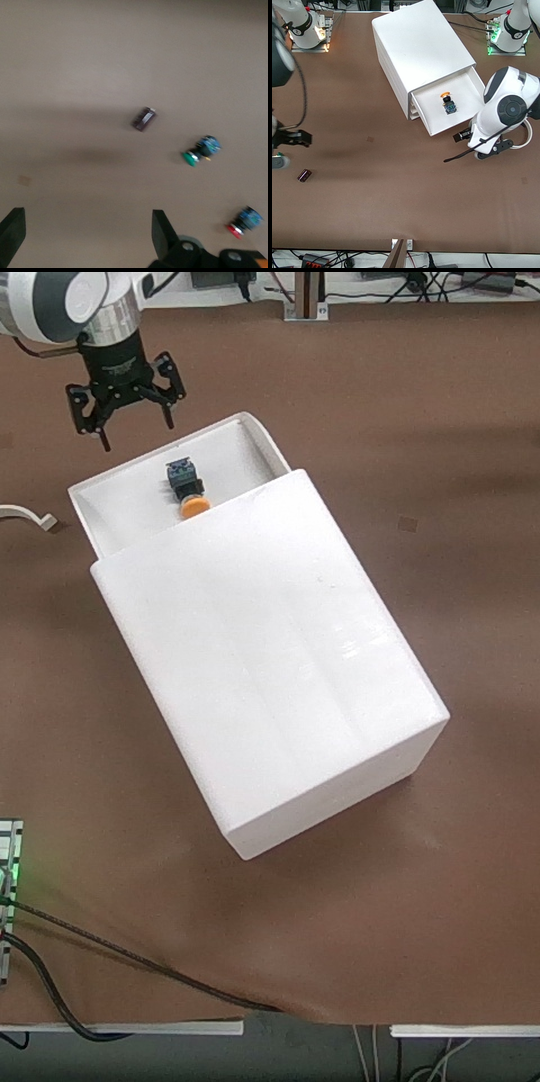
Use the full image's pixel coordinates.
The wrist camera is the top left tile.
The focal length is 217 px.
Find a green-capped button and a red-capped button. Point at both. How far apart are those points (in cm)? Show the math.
Green-capped button: pixel (199, 152), depth: about 48.8 cm
Red-capped button: pixel (243, 222), depth: about 52.4 cm
Difference in the image plane: about 21.5 cm
Depth difference = 52.4 - 48.8 = 3.6 cm
Straight-line distance = sqrt(difference in the image plane^2 + depth difference^2) = sqrt(21.5^2 + 3.6^2) = 21.8 cm
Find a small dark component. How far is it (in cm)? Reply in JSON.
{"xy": [145, 119], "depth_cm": 47.2}
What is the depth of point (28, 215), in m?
0.54
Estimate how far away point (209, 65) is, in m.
0.47
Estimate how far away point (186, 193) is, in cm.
53.1
